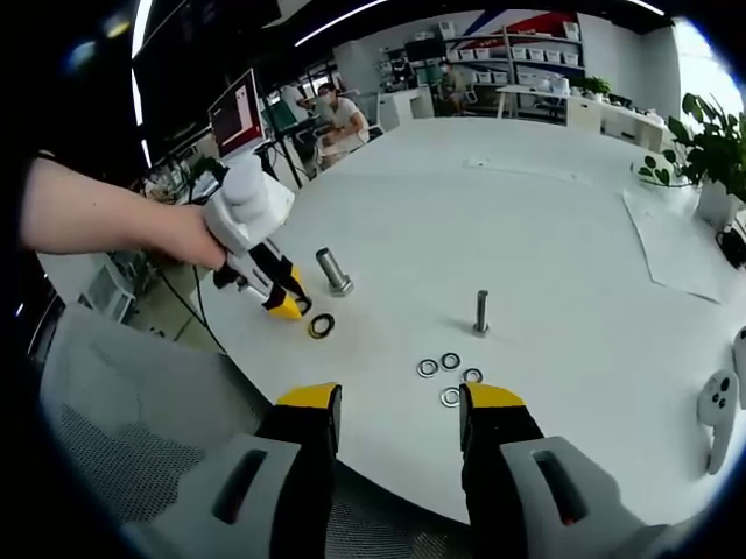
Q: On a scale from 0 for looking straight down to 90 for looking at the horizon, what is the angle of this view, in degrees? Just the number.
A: 47
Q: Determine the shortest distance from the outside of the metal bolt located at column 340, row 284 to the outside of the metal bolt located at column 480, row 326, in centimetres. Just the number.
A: 16.0
